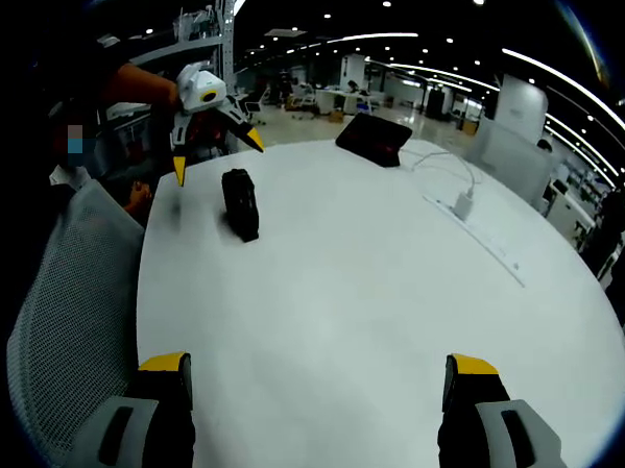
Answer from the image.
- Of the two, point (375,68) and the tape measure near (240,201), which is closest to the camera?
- the tape measure near (240,201)
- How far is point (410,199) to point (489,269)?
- roughly 21.9 cm
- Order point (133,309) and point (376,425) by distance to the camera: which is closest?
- point (376,425)
